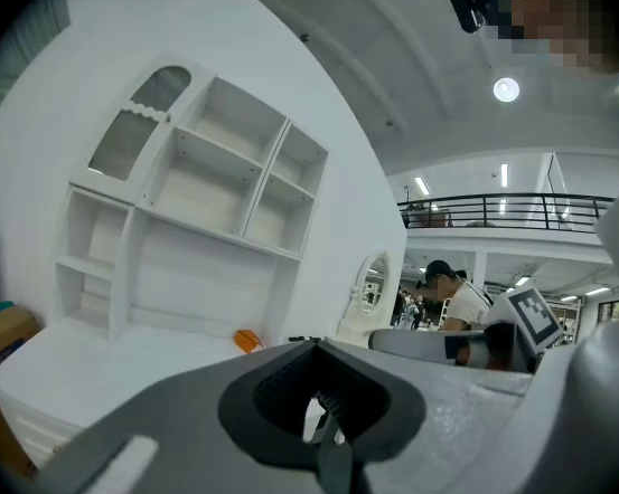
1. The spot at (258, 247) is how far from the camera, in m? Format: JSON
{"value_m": 0.67}
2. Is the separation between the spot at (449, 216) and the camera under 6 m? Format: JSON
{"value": true}
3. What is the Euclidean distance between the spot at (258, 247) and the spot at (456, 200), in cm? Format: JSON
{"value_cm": 469}
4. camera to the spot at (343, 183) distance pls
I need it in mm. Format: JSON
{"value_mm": 1272}
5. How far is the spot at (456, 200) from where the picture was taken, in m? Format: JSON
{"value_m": 3.26}
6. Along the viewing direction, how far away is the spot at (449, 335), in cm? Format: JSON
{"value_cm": 10}
